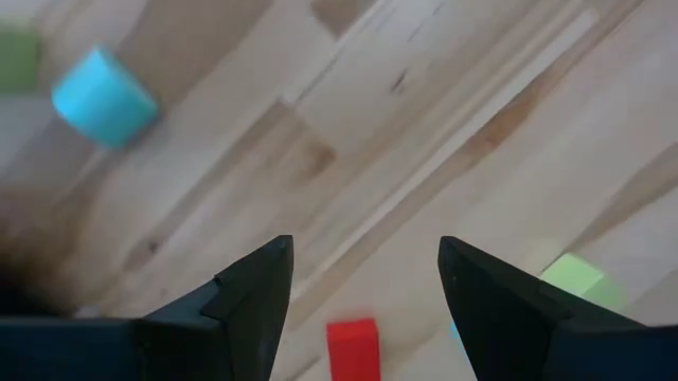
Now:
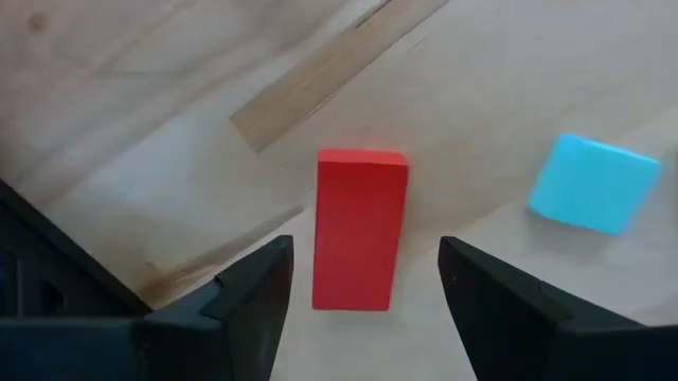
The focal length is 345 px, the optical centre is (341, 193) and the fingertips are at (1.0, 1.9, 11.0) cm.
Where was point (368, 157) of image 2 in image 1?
[354, 328]
